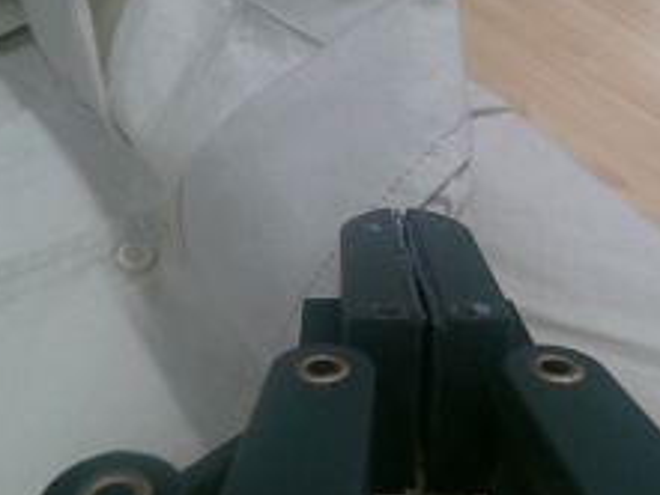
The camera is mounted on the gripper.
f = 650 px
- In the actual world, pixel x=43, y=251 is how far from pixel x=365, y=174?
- 10.4 cm.
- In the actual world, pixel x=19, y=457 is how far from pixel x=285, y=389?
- 10.6 cm.
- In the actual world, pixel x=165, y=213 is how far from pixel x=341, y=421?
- 14.2 cm.
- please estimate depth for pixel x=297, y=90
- 13.9 cm.
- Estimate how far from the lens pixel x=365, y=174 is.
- 12.4 cm.
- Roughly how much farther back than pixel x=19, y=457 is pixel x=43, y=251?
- 3.5 cm.
